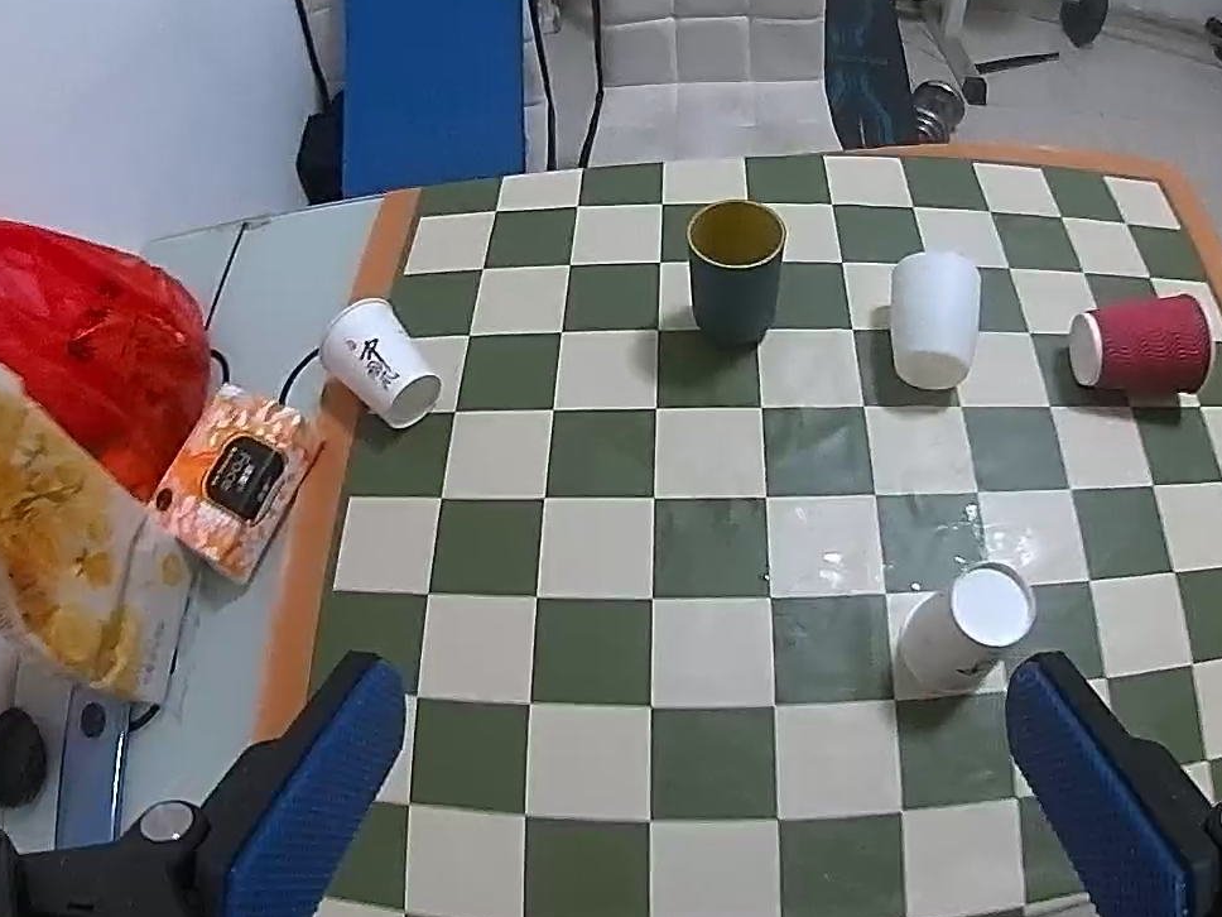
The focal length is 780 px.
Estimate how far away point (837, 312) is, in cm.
63.4
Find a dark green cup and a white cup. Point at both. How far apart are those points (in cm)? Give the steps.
Dark green cup: pixel (734, 236), depth ≈ 56.8 cm
White cup: pixel (369, 350), depth ≈ 54.7 cm
Gap in the image plane ≈ 28.9 cm
Depth gap = 56.8 - 54.7 = 2.1 cm
Distance = sqrt(gap in the image plane^2 + depth gap^2) = sqrt(28.9^2 + 2.1^2) = 29.0 cm
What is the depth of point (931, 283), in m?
0.564
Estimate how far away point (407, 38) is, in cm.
102.3
